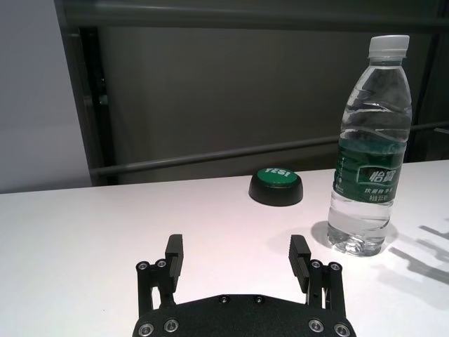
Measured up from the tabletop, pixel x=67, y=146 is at 7.1 cm.
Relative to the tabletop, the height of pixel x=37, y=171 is 3.1 cm.
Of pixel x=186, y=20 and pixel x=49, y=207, pixel x=49, y=207 is lower.
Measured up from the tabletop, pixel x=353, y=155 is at 11.3 cm.
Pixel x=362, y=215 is 5.2 cm above the tabletop.
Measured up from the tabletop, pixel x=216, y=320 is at 11.5 cm.
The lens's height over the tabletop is 20.0 cm.
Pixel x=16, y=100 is 15.0 cm above the tabletop.
